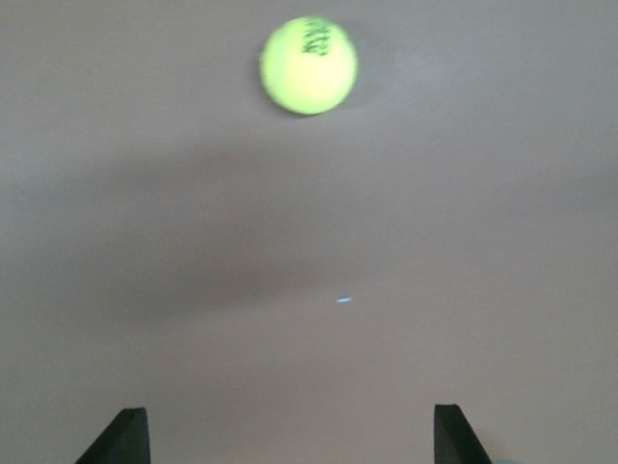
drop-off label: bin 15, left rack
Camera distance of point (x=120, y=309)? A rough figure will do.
Point (x=120, y=309) is at a depth of 43 cm.
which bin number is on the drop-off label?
Bin 15
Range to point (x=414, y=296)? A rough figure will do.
The camera sees point (x=414, y=296) at a depth of 44 cm.
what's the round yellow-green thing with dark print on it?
It's a tennis ball.
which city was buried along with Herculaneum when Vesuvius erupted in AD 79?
Pompeii was buried in that eruption.
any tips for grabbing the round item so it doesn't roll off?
Centre the jaws, close slowly
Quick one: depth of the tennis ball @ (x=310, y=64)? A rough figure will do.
The picture puts the tennis ball @ (x=310, y=64) at a depth of 33 cm.
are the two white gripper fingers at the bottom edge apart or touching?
The fingers are black, not white, and they're apart.
